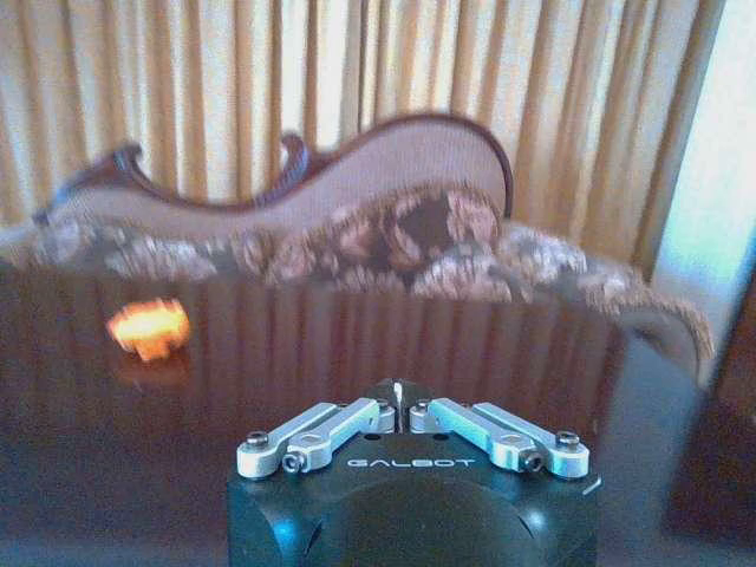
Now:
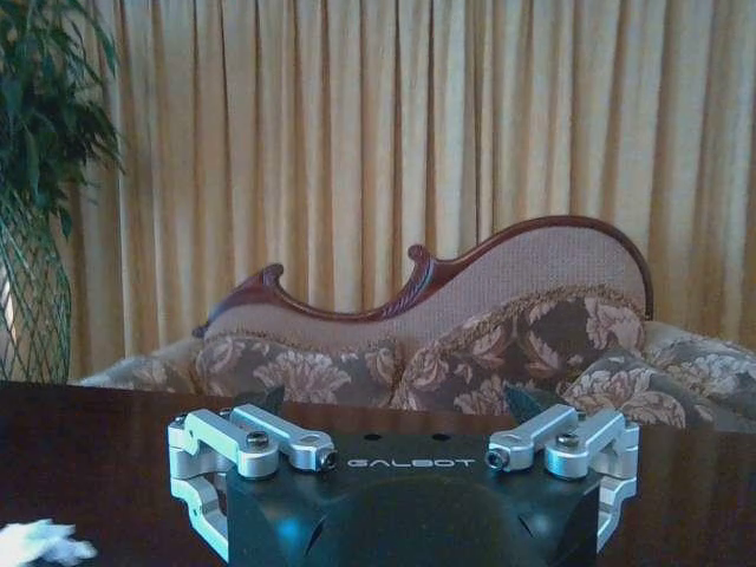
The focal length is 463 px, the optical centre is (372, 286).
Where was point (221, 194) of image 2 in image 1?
[61, 54]
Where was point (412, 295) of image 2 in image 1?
[286, 186]
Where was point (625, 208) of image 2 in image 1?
[500, 111]
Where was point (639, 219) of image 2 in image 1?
[512, 122]
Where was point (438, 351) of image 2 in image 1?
[307, 243]
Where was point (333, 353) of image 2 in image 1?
[198, 243]
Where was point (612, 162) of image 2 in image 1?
[494, 62]
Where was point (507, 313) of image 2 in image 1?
[375, 207]
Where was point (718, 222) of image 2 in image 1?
[578, 133]
